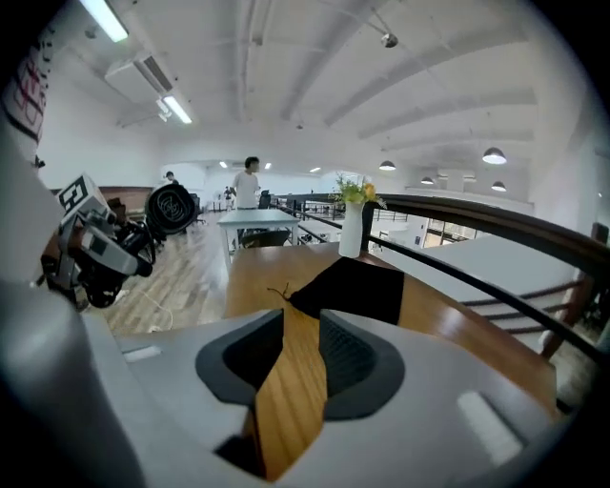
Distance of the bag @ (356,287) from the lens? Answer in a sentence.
From the lens, the bag @ (356,287) is about 44.3 centimetres away.
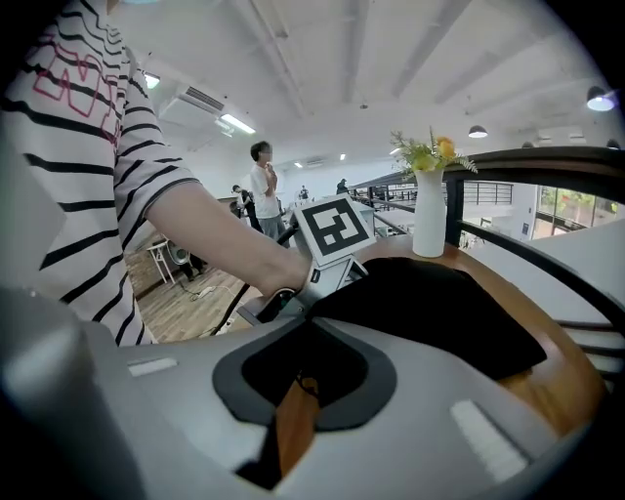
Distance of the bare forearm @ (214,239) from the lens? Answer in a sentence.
From the lens, the bare forearm @ (214,239) is about 13.8 centimetres away.
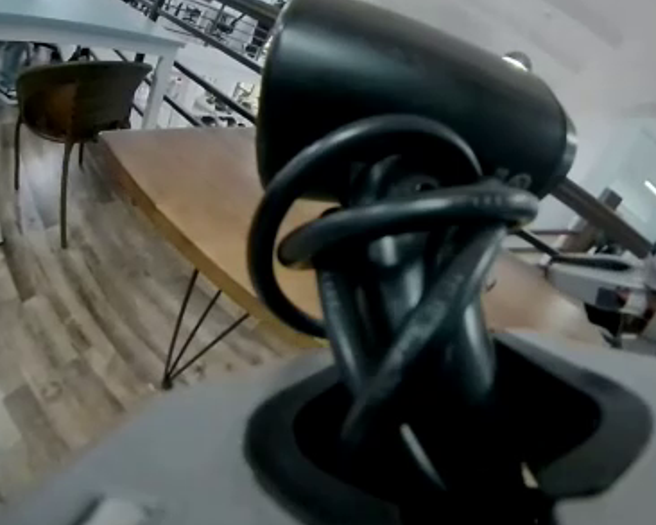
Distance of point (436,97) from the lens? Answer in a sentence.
From the lens, point (436,97) is about 7.5 centimetres away.
